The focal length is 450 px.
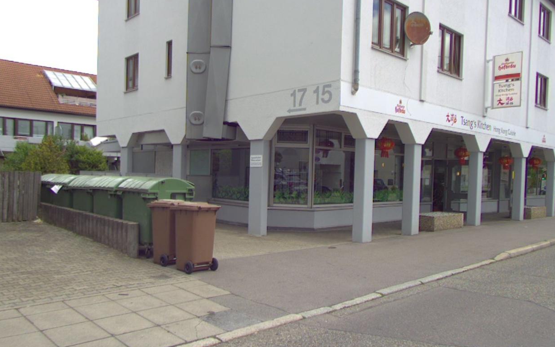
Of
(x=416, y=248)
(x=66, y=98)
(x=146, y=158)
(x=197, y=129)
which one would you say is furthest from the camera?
(x=66, y=98)

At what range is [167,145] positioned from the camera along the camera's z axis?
1771 centimetres

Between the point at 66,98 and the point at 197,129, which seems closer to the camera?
the point at 197,129

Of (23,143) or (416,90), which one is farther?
(23,143)

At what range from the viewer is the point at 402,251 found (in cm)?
988

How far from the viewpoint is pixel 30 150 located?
2748cm

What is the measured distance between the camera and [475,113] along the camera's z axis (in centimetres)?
1523

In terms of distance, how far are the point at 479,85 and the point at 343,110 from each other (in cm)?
700

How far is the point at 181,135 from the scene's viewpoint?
569 inches

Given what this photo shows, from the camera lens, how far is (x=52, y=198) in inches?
448

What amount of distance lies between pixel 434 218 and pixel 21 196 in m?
11.5

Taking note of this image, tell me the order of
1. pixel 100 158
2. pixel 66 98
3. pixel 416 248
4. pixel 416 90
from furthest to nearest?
pixel 66 98 → pixel 100 158 → pixel 416 90 → pixel 416 248

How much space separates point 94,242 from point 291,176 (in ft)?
32.8

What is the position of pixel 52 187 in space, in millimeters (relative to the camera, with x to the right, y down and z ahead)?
(-5665, 342, 10698)

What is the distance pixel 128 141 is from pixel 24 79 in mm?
23045

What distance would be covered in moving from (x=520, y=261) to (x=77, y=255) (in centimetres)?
852

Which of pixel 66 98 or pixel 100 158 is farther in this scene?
pixel 66 98

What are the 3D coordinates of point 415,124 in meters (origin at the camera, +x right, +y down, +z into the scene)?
(3.63, -1.26, 12.51)

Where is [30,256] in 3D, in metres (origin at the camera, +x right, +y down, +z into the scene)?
(-4.15, 1.35, 7.06)

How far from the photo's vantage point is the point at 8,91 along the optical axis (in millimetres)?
31392

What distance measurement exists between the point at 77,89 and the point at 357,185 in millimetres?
35188

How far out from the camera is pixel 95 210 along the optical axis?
9.33 metres

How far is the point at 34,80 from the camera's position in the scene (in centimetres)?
3454
